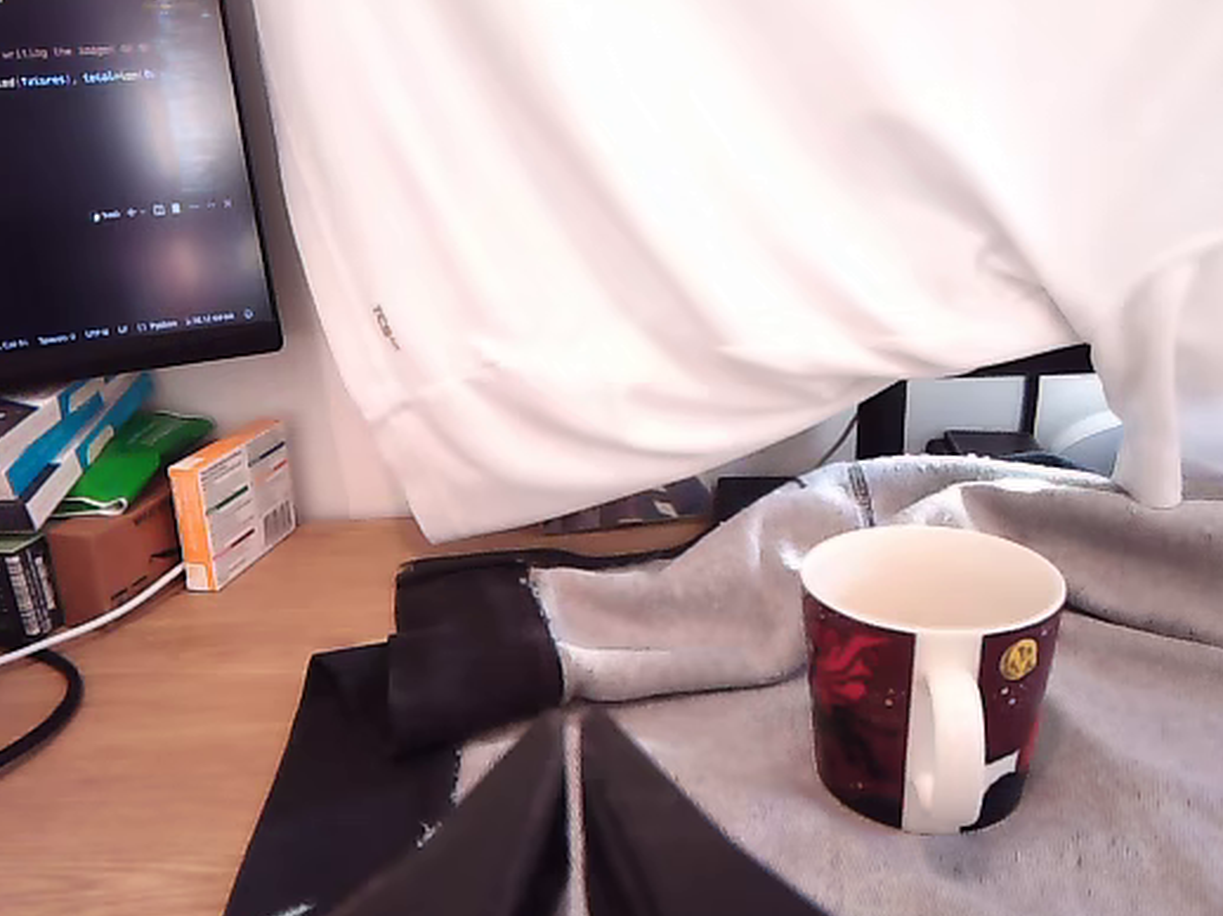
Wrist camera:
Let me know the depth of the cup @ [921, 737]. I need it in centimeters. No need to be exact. 33 centimeters
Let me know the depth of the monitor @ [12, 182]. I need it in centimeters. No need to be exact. 54 centimeters
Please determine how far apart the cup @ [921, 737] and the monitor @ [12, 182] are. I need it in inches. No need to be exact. 19 inches
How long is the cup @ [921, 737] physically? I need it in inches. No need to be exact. 4 inches
